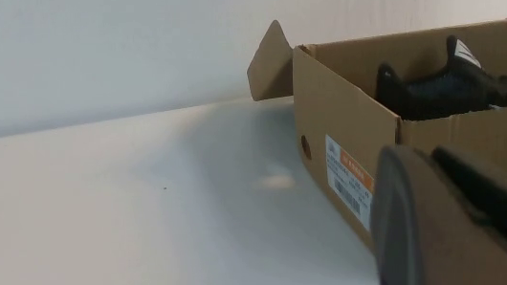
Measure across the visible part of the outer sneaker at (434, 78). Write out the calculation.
Actual size: about 10.0 cm
Edge pixels: (377, 89), (483, 70)
Size in the image = sqrt((483 - 377)^2 + (89 - 70)^2) = 108 px
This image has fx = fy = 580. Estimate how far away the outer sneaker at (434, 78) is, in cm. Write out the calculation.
Depth = focal length * actual size / size in the image = 580 * 10.0 / 108 = 53.7 cm
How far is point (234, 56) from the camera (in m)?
0.79
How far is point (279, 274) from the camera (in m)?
0.45
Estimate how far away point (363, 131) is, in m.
0.43
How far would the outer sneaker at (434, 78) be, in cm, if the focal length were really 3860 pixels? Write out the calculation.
Depth = focal length * actual size / size in the image = 3860 * 10.0 / 108 = 357.4 cm
